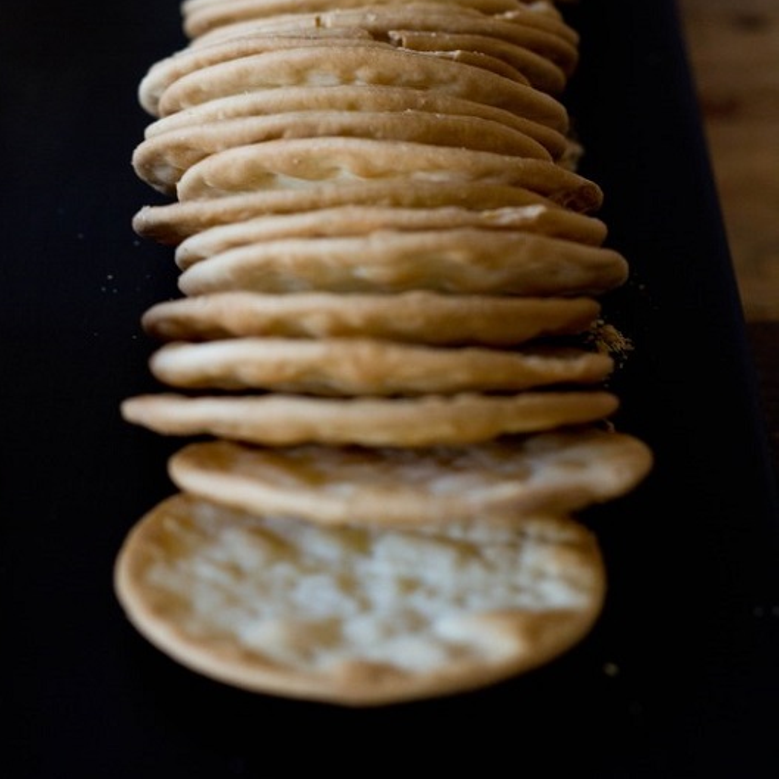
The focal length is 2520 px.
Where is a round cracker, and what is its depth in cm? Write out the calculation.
Location: (364, 416)
Edge pixels: (125, 416), (616, 407)
Size in the image = √((616 − 125)² + (416 − 407)²) = 491 px
Physical size ≈ 6.8 cm
Depth = focal length × physical size ÷ size in the image = 2520 × 6.8 ÷ 491 = 34.9 cm
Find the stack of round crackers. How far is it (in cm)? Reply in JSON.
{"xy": [380, 220], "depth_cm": 36.1}
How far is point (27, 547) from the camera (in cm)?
37.1
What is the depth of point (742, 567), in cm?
36.2
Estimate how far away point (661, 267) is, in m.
0.42
